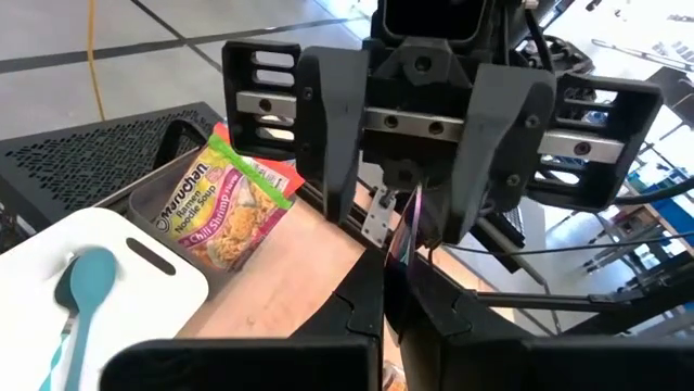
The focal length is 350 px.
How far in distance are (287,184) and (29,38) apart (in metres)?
1.99

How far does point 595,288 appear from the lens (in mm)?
3782

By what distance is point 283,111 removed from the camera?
17.1 centimetres

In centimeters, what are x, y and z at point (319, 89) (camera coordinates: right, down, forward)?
(-1.3, -4.6, 14.9)

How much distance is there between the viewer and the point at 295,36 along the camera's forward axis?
3560 millimetres

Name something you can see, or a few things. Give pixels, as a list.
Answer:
- thin shiny packet (413, 227)

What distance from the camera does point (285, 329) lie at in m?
0.45

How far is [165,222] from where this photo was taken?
39.8 cm

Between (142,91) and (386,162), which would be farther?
(142,91)

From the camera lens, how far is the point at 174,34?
2.37 meters

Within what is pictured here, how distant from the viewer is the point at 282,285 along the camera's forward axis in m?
0.49

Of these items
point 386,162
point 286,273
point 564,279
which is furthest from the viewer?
point 564,279

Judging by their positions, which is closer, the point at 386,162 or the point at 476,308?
the point at 476,308

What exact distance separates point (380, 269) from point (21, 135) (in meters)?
1.76

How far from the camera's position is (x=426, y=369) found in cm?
6.8

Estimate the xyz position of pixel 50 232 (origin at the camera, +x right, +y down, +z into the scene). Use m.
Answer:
(-0.255, 0.029, 0.295)

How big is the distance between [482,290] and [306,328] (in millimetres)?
814

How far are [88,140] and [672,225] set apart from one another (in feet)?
15.53
